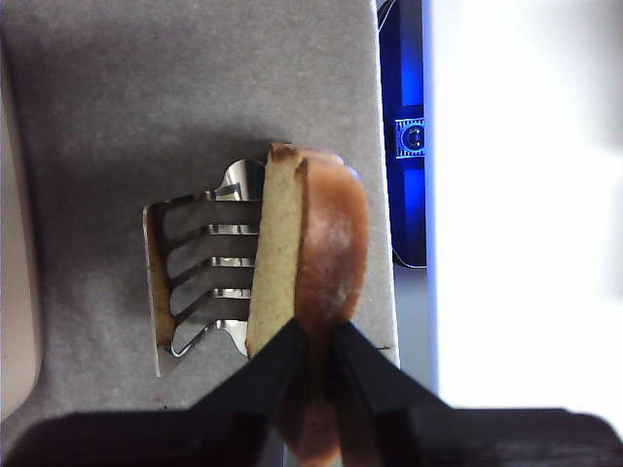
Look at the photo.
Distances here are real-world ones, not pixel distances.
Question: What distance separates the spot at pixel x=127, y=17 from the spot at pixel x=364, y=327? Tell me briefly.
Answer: Best guess: 21.4 centimetres.

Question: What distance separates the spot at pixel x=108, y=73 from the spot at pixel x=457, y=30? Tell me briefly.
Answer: Best guess: 18.5 centimetres.

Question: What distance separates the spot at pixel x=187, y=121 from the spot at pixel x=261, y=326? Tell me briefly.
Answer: Best guess: 12.5 centimetres.

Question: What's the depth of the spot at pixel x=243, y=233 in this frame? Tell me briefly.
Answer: Roughly 25.3 centimetres.

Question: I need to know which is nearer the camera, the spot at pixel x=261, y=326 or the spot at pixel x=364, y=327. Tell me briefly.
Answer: It looks like the spot at pixel x=261, y=326 is nearer.

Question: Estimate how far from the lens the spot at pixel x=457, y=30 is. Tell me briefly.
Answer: Estimated at 23.3 centimetres.

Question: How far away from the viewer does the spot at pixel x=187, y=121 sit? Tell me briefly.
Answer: About 24.1 centimetres.

